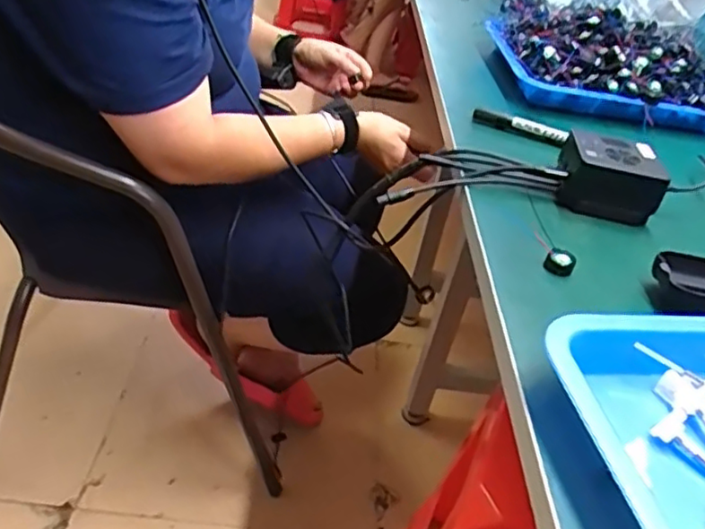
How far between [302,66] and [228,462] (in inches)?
28.08

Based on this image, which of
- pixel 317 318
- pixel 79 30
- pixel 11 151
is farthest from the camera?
pixel 317 318

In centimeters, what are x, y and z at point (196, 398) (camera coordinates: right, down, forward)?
(-31.6, 27.2, 129.1)

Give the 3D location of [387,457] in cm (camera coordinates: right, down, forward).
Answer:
(6.9, 37.6, 124.0)

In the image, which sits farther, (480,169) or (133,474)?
(133,474)

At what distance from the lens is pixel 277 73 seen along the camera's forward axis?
3.244 ft

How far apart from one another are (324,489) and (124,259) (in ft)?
1.818

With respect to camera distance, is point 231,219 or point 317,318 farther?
point 317,318

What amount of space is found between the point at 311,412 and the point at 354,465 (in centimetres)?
13.1

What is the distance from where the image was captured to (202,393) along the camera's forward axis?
1.299 meters

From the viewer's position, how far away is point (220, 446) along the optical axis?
120.5 cm

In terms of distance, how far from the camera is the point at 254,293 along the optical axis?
88.8cm

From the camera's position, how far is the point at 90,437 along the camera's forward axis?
118.0 centimetres

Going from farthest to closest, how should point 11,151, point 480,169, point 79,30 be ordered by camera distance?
point 11,151 → point 79,30 → point 480,169

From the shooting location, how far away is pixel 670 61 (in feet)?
2.547

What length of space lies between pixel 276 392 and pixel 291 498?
19.2 centimetres

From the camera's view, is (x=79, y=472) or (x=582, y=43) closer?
(x=582, y=43)

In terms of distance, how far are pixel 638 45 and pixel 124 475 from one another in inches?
41.47

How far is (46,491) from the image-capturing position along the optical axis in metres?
1.086

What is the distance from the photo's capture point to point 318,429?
1255mm

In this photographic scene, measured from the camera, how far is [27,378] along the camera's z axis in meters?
1.307

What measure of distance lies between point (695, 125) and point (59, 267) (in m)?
0.855

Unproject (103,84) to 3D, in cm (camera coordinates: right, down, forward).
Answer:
(-27.2, -19.7, 69.6)
